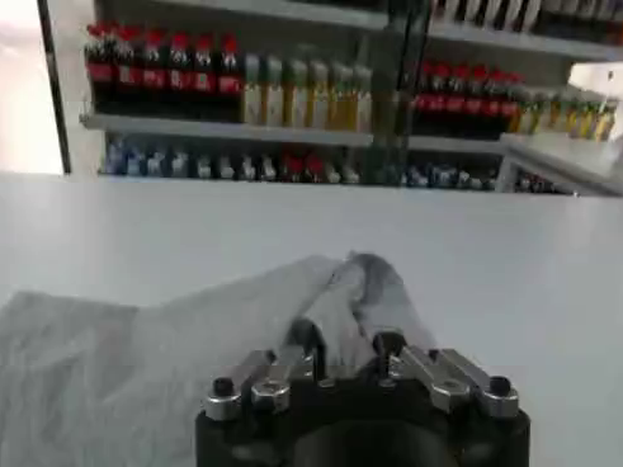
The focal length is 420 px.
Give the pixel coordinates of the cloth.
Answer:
(348, 298)

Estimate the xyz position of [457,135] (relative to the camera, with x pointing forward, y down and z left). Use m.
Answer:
(1.461, -0.346, -0.514)

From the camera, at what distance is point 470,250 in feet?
1.624

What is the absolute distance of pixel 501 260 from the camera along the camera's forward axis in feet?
1.570

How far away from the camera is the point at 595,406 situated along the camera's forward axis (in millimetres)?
281

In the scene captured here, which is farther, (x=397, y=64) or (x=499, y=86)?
(x=499, y=86)

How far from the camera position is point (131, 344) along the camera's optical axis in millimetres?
285

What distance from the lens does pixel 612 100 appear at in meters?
1.558

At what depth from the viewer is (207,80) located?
1248 millimetres

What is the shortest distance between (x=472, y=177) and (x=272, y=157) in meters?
0.764

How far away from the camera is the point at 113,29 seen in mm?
1257

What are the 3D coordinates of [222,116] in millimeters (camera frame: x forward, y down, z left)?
(1308, -363, 274)

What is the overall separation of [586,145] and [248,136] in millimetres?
1062

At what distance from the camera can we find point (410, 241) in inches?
19.73

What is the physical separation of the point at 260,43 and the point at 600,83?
4.764 feet

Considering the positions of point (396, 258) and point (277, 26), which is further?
point (277, 26)

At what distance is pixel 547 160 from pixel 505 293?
2.920ft

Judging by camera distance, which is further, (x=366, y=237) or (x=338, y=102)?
(x=338, y=102)
